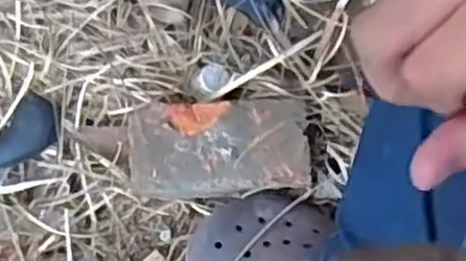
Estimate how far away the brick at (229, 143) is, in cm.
67.4
